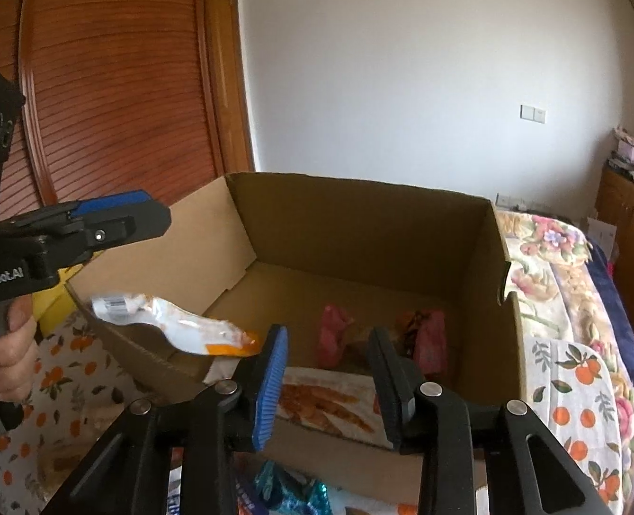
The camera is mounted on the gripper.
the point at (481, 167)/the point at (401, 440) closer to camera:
The point at (401, 440)
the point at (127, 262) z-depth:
22.8 centimetres
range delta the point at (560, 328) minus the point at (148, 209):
39.8 centimetres
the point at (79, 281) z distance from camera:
18.3 centimetres
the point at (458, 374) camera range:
19.7 centimetres
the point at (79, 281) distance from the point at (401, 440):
25.3 centimetres
